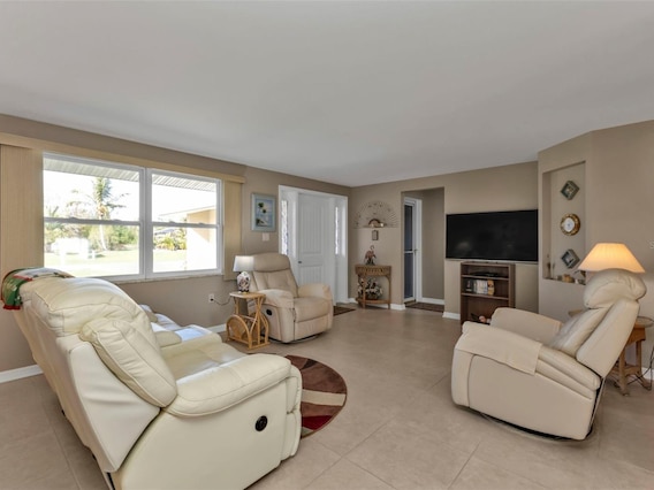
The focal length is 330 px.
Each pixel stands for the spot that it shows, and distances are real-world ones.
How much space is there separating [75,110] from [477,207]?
193 inches

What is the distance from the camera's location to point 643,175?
9.72 feet

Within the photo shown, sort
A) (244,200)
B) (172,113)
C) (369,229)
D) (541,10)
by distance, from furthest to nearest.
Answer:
(369,229) → (244,200) → (172,113) → (541,10)

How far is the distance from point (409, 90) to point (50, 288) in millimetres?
2371

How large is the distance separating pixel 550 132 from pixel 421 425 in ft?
9.94

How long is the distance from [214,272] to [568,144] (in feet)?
14.3

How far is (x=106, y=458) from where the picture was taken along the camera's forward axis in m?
1.21

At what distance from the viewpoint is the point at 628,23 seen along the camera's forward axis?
170 centimetres

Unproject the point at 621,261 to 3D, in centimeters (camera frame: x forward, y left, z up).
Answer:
(261, -230, -13)

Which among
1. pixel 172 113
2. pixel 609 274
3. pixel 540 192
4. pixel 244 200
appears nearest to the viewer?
pixel 609 274

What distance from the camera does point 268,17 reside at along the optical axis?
1.61 meters

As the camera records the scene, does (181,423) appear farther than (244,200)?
No

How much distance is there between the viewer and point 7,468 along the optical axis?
5.68 ft

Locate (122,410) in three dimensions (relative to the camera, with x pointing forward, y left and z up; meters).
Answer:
(1.19, 0.75, -0.60)

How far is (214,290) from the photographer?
428 centimetres

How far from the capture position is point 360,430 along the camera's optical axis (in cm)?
210

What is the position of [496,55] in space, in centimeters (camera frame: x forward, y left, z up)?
(195, -100, 111)

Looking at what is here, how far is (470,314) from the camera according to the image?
194 inches

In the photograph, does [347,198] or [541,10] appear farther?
[347,198]

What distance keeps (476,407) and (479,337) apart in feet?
1.59

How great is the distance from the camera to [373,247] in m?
6.23

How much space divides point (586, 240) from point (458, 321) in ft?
7.07
